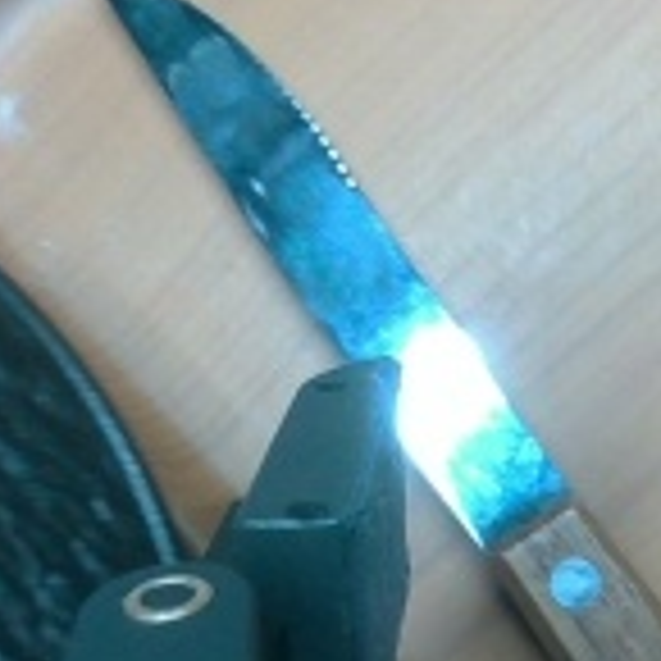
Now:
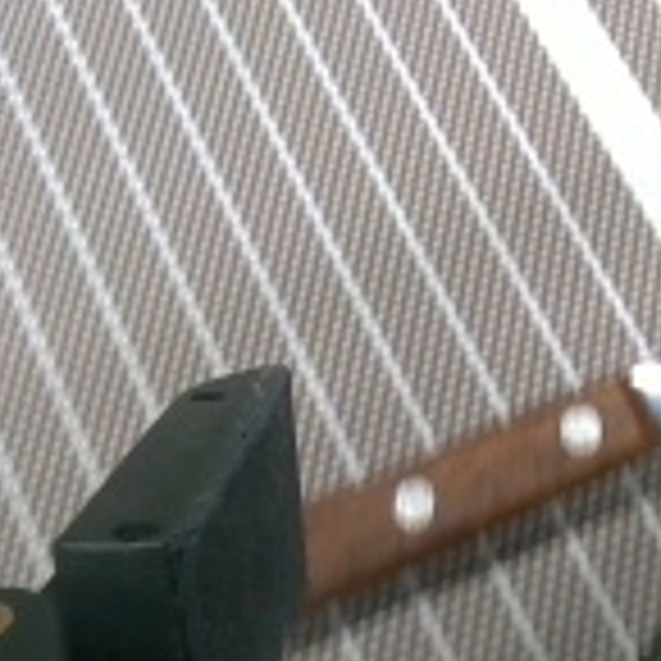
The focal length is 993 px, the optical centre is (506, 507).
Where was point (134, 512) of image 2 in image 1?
on the gripper
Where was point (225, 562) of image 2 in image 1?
on the gripper
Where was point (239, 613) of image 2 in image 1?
on the gripper
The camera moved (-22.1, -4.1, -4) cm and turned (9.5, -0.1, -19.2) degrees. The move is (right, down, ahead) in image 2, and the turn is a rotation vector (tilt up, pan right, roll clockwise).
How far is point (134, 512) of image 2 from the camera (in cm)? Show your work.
Same point in image 1: it moves with the camera, so can't triangulate
Estimated depth: about 8.1 cm
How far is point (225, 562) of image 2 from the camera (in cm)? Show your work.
Same point in image 1: it moves with the camera, so can't triangulate
Estimated depth: about 8.6 cm
